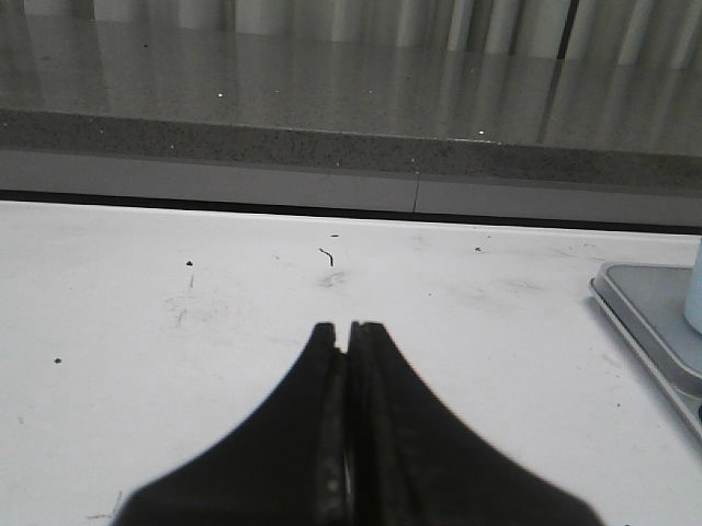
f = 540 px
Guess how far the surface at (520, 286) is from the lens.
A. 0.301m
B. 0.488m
B
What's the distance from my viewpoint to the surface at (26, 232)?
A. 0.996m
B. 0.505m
B
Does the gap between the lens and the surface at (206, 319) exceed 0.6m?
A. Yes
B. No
B
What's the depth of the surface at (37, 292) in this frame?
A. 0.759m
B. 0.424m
B
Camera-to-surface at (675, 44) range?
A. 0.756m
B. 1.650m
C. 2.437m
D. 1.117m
D
